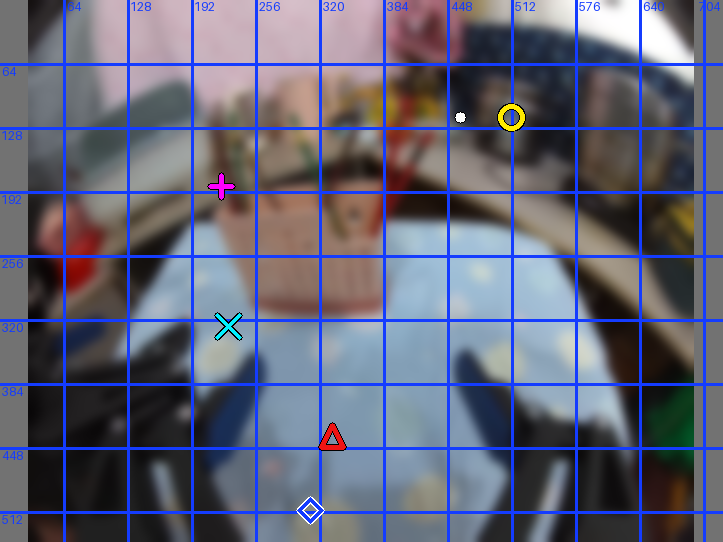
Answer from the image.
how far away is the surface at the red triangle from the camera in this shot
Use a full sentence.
As far as I can tell, the surface at the red triangle is 22.3cm from the camera.

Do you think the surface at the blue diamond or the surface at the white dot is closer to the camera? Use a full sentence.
From the camera's viewpoint, the closer of the surface at the blue diamond and the surface at the white dot is the surface at the blue diamond.

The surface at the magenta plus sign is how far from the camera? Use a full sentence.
The surface at the magenta plus sign sits 58.0cm from the camera.

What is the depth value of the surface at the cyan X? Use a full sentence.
From where the picture was taken, the surface at the cyan X is about 33.4cm away.

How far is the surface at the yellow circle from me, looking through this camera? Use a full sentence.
In camera coordinates, the surface at the yellow circle has a depth of 60.2cm.

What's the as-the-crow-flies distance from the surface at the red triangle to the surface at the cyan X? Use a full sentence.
Measured point to point, the surface at the red triangle and the surface at the cyan X are 20.6cm apart.

